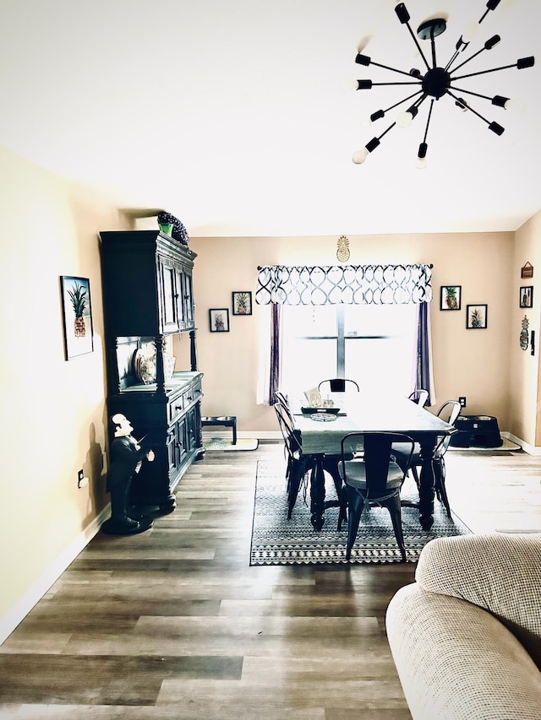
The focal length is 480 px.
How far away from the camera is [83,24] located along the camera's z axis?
6.76ft

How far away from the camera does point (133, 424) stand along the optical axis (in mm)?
3893

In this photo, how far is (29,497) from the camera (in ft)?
8.90

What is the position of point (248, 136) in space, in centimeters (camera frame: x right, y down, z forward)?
(-16, -158, 334)

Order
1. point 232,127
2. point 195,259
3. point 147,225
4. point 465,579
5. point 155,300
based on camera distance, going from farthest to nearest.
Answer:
point 195,259 > point 147,225 > point 155,300 > point 232,127 > point 465,579

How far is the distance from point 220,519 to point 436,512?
174cm

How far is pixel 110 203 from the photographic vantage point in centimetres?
397

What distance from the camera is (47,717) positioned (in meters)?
1.94

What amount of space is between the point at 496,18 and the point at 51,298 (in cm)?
290

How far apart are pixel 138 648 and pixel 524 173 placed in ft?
15.3

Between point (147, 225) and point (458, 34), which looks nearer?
point (458, 34)

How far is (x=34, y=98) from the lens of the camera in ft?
7.84

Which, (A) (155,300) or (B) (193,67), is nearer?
(B) (193,67)

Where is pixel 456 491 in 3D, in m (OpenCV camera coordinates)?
(1.67, 1.19, 4.27)

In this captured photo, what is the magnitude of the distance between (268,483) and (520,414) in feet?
10.4

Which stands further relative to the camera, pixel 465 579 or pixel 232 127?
pixel 232 127

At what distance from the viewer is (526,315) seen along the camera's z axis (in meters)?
5.39

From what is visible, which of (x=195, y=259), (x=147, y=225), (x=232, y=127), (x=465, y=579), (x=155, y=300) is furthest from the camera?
(x=195, y=259)

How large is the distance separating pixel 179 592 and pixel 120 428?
4.46 feet

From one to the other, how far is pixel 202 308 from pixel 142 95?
3.28 metres

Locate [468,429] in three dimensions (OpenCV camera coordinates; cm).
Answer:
(228, 80, 547)

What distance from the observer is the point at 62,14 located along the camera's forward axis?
6.49 feet

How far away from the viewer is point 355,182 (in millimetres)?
4309
